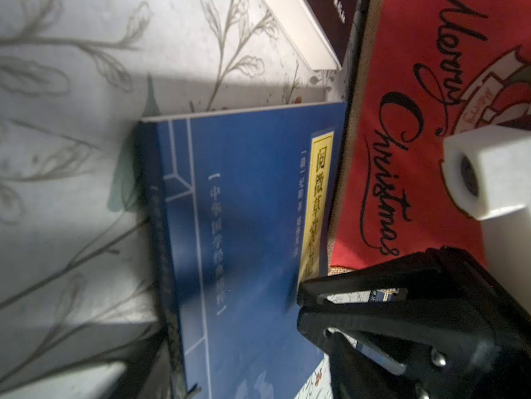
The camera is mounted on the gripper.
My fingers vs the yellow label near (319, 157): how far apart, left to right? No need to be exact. 4 cm to the right.
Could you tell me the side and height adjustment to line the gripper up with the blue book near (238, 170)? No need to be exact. 0 cm to the left, then 5 cm up.
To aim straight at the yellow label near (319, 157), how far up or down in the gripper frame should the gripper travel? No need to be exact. 4 cm up.
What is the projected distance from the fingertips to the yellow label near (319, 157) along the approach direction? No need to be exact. 8 cm.
